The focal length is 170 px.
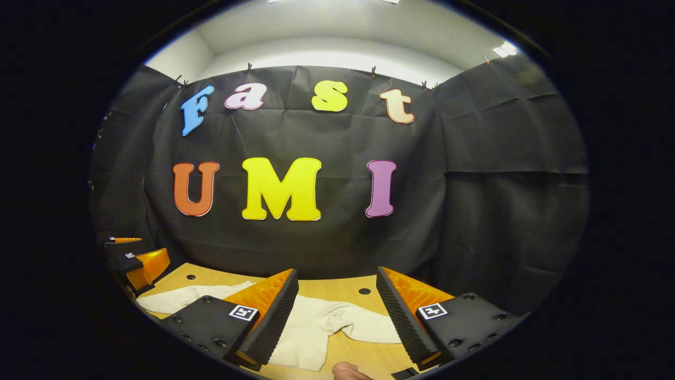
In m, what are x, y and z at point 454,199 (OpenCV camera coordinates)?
(0.629, 0.035, 0.760)

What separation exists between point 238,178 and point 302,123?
429 millimetres

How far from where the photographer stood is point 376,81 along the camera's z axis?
85.1 centimetres

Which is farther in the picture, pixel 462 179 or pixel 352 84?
pixel 352 84

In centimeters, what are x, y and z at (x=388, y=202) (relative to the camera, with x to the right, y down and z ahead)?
(24.8, 5.0, 81.6)

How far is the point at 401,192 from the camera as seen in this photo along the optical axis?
83.4 cm

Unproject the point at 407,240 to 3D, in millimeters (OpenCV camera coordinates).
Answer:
(375, 288, 829)

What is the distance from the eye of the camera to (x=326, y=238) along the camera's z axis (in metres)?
0.763

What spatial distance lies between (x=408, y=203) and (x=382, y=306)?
1.924ft

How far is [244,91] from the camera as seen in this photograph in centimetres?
65.4

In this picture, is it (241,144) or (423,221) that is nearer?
(241,144)

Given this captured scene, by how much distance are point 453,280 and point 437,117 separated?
1112 millimetres

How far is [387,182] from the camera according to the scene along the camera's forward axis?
812mm

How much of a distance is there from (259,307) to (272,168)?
0.719 metres

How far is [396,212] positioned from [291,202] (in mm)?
526

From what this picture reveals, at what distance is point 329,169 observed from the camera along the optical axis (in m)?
0.768

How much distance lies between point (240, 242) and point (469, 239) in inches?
43.91

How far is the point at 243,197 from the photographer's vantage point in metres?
0.681

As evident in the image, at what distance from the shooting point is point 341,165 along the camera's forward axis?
30.69 inches

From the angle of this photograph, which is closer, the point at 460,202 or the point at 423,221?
the point at 460,202

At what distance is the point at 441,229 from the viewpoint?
833 mm
